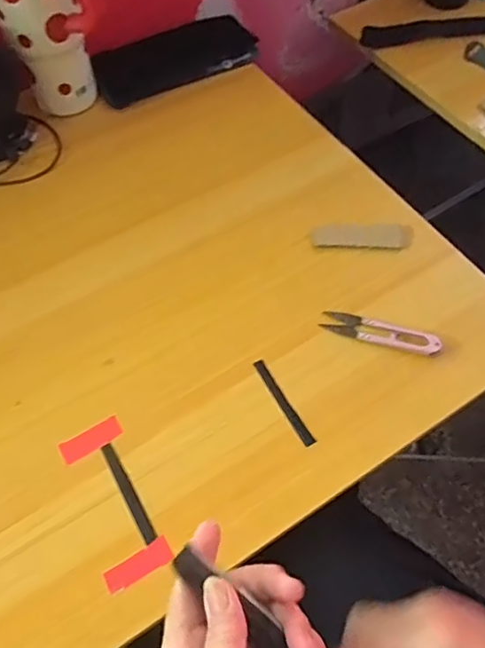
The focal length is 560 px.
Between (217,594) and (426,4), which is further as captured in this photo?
(426,4)

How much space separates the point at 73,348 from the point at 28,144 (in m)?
0.270

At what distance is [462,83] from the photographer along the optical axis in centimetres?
72.3

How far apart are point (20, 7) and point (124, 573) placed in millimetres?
522

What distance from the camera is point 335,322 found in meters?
0.499

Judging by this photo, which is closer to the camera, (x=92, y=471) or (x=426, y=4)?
(x=92, y=471)

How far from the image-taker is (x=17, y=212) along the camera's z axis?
1.896 feet

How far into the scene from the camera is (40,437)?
453mm

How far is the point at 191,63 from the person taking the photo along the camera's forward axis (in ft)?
2.417

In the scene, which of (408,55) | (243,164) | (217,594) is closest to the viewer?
(217,594)

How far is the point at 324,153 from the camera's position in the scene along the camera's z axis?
610 mm

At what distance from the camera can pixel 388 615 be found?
0.340m

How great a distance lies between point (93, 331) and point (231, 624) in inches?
11.49

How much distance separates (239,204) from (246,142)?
8.3cm

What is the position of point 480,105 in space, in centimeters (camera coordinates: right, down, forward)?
(30.0, -27.6, 70.1)

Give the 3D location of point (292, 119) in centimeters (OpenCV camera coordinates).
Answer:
(5.7, -23.3, 63.7)

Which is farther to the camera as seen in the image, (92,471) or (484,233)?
(484,233)

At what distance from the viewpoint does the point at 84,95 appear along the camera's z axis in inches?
25.57

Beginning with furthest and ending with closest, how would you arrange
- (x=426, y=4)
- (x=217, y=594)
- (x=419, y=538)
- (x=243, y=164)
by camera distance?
(x=419, y=538), (x=426, y=4), (x=243, y=164), (x=217, y=594)

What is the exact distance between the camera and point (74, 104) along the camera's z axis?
647mm

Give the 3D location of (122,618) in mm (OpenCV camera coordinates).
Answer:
(-83, 204, 395)

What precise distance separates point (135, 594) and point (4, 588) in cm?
9.4

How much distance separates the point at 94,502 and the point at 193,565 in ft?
0.487
